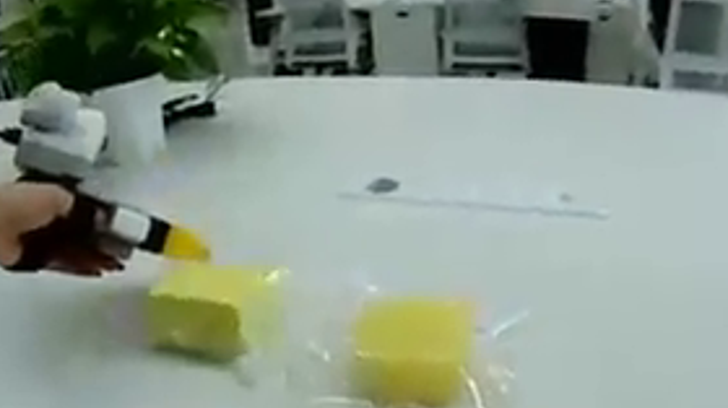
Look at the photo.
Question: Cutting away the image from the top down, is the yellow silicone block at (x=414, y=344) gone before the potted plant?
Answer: No

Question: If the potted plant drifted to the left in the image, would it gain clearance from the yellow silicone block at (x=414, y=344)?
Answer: Yes

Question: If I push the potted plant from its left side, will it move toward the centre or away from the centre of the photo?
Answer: Toward the centre

